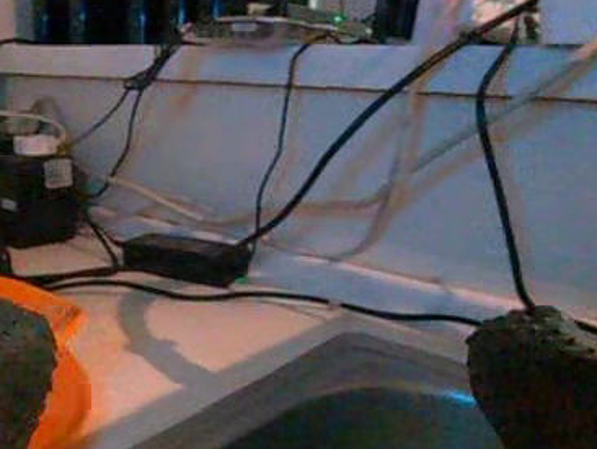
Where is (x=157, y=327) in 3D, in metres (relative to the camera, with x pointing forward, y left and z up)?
(0.540, 0.120, -0.088)

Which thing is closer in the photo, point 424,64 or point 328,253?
point 424,64

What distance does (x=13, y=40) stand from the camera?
2.871 feet

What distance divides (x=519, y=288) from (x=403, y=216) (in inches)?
5.28

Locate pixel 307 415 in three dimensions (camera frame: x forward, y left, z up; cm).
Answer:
(44.4, -0.6, -13.2)

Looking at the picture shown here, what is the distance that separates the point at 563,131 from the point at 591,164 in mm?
30

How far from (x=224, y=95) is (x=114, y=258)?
212mm

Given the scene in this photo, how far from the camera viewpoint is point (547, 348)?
86mm

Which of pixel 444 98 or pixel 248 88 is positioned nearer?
pixel 444 98

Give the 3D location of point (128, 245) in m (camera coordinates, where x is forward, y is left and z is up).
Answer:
(0.680, 0.182, -0.023)

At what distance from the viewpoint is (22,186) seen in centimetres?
72.0

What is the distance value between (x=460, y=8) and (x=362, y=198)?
0.17m

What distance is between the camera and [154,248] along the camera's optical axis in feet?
2.18

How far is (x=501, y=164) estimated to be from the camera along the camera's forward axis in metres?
0.51

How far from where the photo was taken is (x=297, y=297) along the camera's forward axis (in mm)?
601

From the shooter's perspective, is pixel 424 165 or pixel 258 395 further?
pixel 424 165

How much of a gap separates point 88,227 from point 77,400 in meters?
0.45

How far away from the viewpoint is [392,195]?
570 millimetres

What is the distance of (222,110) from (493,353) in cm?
58.7

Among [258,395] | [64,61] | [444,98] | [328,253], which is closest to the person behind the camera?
[258,395]

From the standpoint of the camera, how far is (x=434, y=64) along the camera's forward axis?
1.662 feet

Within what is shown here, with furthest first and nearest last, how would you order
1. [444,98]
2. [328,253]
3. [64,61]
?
[64,61] → [328,253] → [444,98]

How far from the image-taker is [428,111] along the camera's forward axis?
21.09 inches
